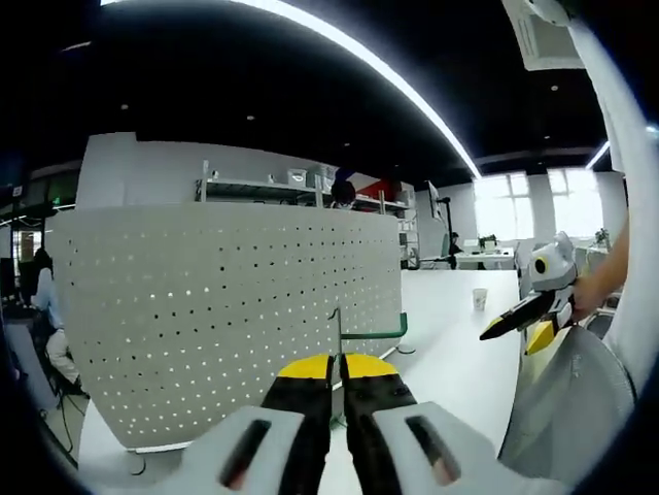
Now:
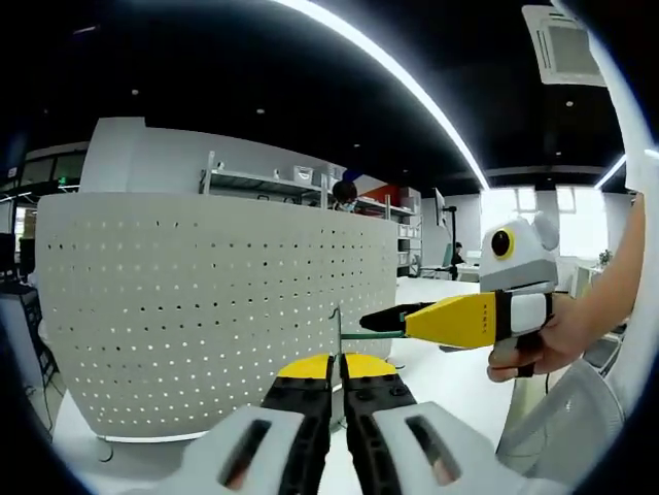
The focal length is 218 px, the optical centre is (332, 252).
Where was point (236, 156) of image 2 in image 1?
[229, 163]
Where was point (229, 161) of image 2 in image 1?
[222, 169]
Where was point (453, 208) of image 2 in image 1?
[447, 199]
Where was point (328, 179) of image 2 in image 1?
[322, 180]
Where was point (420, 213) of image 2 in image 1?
[415, 207]
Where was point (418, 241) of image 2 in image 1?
[414, 234]
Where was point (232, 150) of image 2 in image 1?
[224, 158]
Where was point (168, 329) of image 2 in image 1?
[182, 334]
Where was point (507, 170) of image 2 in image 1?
[497, 157]
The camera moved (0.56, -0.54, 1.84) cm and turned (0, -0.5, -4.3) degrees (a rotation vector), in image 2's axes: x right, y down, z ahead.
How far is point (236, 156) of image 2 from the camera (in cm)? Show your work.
Match in image 1: (229, 163)
Lens distortion: too large to triangulate
Depth by eye: about 255.7 cm
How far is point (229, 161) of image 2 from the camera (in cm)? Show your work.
Match in image 1: (222, 169)
Lens distortion: too large to triangulate
Depth by eye: about 249.9 cm
